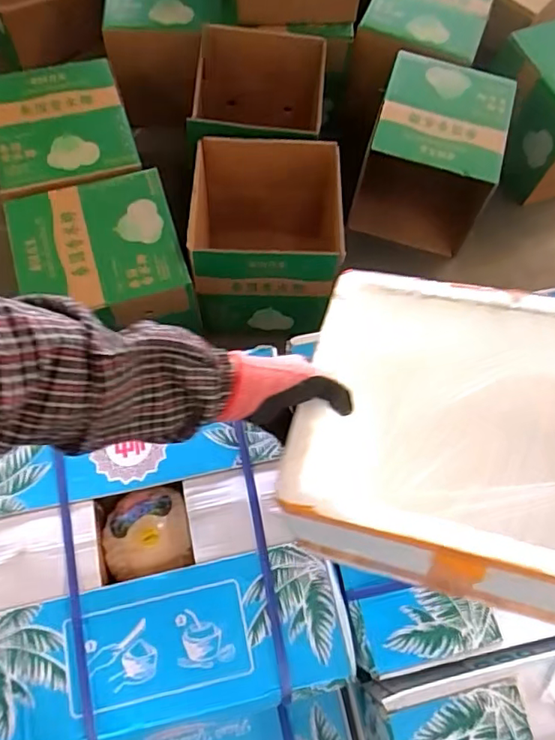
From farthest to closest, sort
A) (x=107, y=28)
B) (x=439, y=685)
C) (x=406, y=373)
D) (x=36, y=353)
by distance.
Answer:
(x=107, y=28) > (x=439, y=685) > (x=406, y=373) > (x=36, y=353)

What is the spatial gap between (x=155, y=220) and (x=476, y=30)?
86.7 cm

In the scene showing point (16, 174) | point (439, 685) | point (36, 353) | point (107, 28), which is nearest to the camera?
point (36, 353)

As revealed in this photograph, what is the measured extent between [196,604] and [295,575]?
12.6 centimetres

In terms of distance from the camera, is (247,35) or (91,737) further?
(247,35)

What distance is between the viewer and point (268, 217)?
4.272 ft

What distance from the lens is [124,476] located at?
74.6 cm

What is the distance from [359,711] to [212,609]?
0.909 feet

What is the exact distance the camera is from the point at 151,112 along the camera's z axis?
4.746 feet

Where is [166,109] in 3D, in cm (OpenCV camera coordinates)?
(-28.3, -66.3, 143.8)

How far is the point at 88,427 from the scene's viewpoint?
0.376m

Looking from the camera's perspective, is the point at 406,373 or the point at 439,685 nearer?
the point at 406,373

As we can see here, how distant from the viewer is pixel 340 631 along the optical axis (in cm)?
68.0

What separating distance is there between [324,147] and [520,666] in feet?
3.071

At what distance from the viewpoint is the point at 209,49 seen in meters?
1.273

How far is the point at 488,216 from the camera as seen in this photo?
4.950 ft

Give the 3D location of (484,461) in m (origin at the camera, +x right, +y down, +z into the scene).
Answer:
(0.210, 0.093, 0.574)

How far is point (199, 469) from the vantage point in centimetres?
74.8

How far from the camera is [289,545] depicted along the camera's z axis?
712 mm

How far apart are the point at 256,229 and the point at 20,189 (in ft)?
1.687

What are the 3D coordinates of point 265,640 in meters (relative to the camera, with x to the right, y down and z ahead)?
(-0.015, 0.325, 0.679)

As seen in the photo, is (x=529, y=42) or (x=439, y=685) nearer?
(x=439, y=685)

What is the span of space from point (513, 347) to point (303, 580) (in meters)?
0.374
